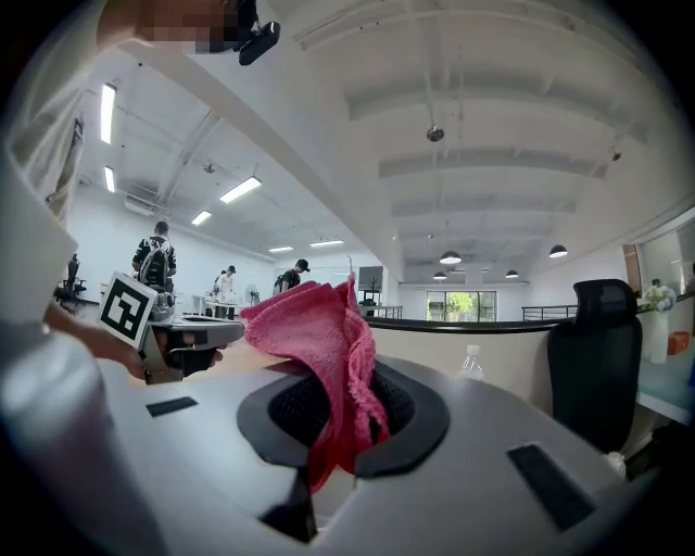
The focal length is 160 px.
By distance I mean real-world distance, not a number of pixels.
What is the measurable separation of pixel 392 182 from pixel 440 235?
284.8 centimetres

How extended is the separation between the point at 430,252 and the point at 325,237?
4.175 m

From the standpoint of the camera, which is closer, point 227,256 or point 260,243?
point 227,256

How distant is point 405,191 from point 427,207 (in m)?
0.871

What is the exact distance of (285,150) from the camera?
105.6cm

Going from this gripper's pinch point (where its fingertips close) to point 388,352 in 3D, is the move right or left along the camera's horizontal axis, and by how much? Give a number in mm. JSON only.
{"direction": "right", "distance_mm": 160}

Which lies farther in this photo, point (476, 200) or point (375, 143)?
point (476, 200)

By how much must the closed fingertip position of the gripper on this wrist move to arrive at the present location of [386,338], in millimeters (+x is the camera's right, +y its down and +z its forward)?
(153, 197, 490)

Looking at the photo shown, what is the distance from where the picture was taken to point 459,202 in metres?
3.449

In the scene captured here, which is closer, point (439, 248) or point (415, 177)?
point (415, 177)

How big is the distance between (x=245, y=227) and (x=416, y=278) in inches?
269.05

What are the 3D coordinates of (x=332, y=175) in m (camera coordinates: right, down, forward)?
(-0.162, -1.052, 1.612)

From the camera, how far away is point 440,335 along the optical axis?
509 mm

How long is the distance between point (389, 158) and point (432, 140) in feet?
4.754

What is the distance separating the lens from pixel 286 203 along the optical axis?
13.364 feet

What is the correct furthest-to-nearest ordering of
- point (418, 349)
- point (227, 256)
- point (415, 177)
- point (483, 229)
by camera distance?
point (227, 256)
point (483, 229)
point (415, 177)
point (418, 349)

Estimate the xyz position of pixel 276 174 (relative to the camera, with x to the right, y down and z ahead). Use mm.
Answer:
(-1518, -2100, 3022)

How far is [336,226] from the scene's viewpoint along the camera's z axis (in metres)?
5.171

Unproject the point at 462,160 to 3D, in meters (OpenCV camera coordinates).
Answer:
(2.151, -2.132, 2.362)

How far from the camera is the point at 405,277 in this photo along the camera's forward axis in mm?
6541

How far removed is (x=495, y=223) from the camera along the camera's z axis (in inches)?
148.73

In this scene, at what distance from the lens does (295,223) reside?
16.683 feet

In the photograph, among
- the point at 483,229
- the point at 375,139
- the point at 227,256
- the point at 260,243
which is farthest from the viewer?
the point at 260,243

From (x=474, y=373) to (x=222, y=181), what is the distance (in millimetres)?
4846

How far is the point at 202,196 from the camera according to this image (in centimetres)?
333.8

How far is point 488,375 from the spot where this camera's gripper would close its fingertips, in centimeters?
63.8

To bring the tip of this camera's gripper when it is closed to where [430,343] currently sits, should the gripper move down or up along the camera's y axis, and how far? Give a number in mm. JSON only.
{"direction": "down", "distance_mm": 197}
